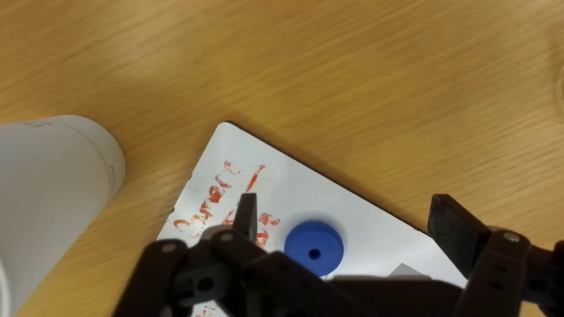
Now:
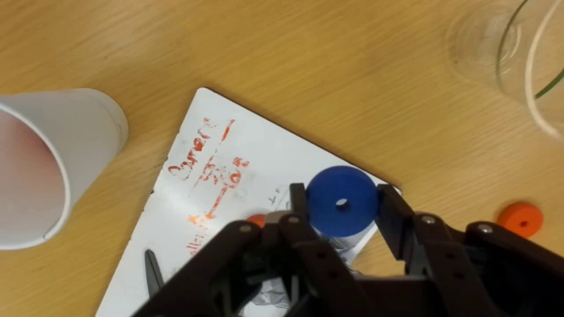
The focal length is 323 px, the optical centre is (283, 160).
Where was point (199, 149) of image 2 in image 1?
[215, 200]
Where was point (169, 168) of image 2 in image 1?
[175, 222]
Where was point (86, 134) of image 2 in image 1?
[56, 191]
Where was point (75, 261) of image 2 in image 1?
out of view
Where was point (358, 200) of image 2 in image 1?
moved
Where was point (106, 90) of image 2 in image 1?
[100, 119]
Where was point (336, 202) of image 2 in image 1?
out of view
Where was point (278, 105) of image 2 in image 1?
[323, 148]
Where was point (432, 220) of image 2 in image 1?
on the gripper
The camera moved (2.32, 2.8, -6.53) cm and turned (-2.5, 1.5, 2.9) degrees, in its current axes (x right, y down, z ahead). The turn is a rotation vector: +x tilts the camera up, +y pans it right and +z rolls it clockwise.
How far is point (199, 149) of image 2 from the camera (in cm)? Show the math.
Same point in image 1: (215, 200)
Lens distortion: small
With the camera's turn undone = (215, 200) rotated by (2.5, -1.5, -2.9) degrees = (208, 190)
Disparity in y = 190 - 149 = 41 px
Pixels from centre = 190 - 160 = 30 px
Depth = (focal length × move down - pixels from centre × move ahead) / disparity = (323 × 2.8 - 30 × (-6.53)) / 41 = (904.4 - (-195.9)) / 41 = 1100.3 / 41 = 26.8 cm
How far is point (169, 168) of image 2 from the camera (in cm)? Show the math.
Same point in image 1: (175, 222)
Lens distortion: small
With the camera's turn undone = (175, 222) rotated by (2.5, -1.5, -2.9) degrees = (169, 214)
Disparity in y = 214 - 168 = 46 px
Pixels from centre = 214 - 160 = 54 px
Depth = (focal length × move down - pixels from centre × move ahead) / disparity = (323 × 2.8 - 54 × (-6.53)) / 46 = (904.4 - (-352.62)) / 46 = 1257.02 / 46 = 27.3 cm
